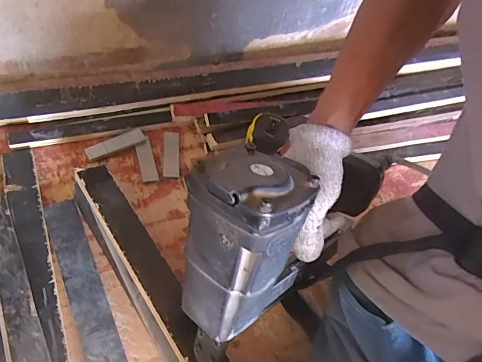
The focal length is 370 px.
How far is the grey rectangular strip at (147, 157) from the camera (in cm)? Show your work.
Endpoints: (145, 136), (157, 182)
Real size ≈ 7.8 cm
Size in pixels = √((157 - 145)² + (182 - 136)²) = 48 px
Distance from the camera = focal length · real size / size in pixels = 370 · 7.8 / 48 = 60.1 cm
